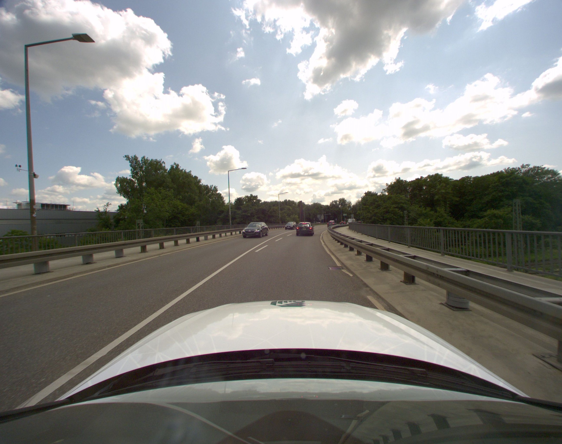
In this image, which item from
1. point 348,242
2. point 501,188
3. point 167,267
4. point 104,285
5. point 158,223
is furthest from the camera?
point 501,188

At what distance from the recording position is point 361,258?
25.9ft

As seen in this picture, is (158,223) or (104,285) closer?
(104,285)

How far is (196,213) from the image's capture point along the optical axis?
5731 centimetres

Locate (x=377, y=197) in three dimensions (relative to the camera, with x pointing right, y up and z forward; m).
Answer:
(31.57, 7.90, 71.49)

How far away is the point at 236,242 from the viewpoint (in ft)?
52.4

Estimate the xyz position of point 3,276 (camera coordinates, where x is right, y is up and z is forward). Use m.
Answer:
(-3.44, -0.67, 2.57)

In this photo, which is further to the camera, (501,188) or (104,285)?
(501,188)

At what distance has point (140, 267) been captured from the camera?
23.8 ft

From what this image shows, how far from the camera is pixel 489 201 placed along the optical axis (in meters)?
60.1

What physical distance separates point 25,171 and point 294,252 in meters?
11.3

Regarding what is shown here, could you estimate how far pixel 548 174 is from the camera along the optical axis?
2460 inches

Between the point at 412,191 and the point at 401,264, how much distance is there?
8493 cm

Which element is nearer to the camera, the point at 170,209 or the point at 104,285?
the point at 104,285

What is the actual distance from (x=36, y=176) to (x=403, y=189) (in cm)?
8639

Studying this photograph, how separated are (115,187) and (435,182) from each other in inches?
4184

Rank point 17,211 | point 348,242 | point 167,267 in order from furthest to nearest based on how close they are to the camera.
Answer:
point 17,211, point 348,242, point 167,267

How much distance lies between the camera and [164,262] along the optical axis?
317 inches

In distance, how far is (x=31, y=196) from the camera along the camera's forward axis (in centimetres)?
823

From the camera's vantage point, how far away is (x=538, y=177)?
60912mm

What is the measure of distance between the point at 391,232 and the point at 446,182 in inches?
2911

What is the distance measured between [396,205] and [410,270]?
66.9 meters

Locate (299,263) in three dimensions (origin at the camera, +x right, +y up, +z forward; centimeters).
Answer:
(54, -156, 783)
